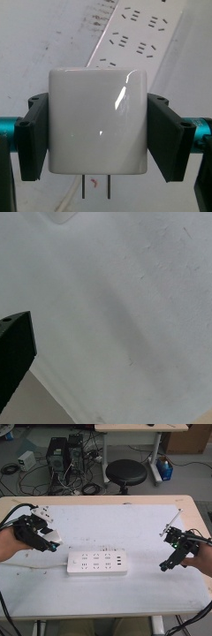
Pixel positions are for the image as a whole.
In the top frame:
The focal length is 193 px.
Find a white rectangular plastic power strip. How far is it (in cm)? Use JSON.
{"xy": [139, 33], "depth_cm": 25.7}
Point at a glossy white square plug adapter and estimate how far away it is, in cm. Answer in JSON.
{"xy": [97, 128], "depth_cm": 9.4}
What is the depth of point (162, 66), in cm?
27.3
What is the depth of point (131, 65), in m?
0.247
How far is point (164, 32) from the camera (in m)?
0.254
